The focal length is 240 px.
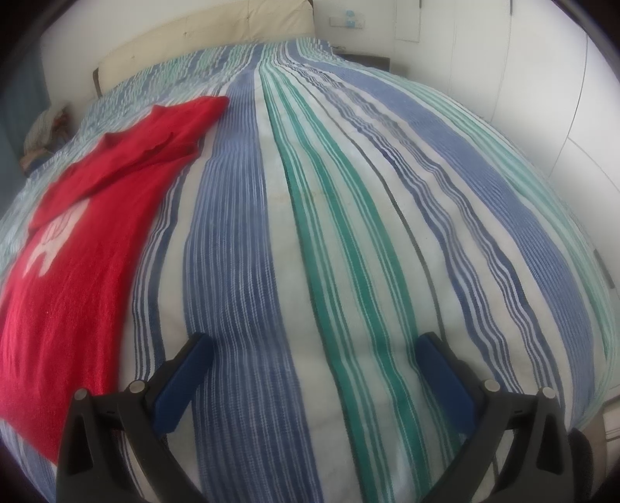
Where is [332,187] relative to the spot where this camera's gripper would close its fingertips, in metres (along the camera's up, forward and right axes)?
(0.086, 0.016, 0.011)

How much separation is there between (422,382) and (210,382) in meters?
0.088

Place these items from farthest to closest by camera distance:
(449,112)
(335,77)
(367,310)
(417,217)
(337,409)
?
(335,77) → (449,112) → (417,217) → (367,310) → (337,409)

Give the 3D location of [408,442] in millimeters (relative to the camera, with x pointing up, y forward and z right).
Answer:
(-69, 68, 37)

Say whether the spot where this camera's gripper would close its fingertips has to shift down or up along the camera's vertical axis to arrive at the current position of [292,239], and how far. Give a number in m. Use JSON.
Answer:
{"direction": "up", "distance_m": 0.051}

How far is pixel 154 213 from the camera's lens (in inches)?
5.63

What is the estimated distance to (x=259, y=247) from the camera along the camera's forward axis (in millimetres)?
120

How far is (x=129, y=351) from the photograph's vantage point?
88mm

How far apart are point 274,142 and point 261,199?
84 millimetres

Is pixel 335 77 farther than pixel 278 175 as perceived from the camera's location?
Yes

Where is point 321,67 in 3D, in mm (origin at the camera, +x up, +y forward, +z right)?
(483, 426, 20)

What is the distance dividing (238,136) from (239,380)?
22.5 cm

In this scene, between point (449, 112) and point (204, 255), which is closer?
point (204, 255)

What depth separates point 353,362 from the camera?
89mm

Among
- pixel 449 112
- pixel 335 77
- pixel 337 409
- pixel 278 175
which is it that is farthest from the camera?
pixel 335 77

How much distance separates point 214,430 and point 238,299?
0.060 m

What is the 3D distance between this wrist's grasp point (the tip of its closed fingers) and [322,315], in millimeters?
33

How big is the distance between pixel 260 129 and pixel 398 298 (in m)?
0.213

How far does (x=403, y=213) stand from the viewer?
0.131 metres

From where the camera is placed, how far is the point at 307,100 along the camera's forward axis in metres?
0.254

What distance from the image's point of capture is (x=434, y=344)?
0.270 ft

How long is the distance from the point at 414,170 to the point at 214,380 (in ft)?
0.591

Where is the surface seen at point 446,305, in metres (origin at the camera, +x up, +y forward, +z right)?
(-0.018, 0.098, 0.062)

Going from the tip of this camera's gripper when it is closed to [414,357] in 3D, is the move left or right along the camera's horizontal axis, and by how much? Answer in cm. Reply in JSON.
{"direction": "right", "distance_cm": 4.1}

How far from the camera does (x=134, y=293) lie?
105 millimetres

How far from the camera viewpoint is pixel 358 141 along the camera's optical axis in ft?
0.591

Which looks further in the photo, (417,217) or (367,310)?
(417,217)
